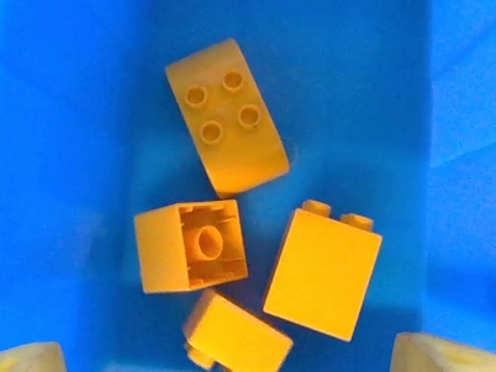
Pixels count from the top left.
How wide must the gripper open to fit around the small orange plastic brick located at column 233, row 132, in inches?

1.2 in

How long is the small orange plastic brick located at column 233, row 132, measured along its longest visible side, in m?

0.061 m

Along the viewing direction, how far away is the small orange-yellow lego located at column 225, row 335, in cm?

16.8 cm

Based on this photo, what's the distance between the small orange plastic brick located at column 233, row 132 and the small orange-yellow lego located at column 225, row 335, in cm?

7.6 cm

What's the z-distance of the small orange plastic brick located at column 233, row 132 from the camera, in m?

0.190 m

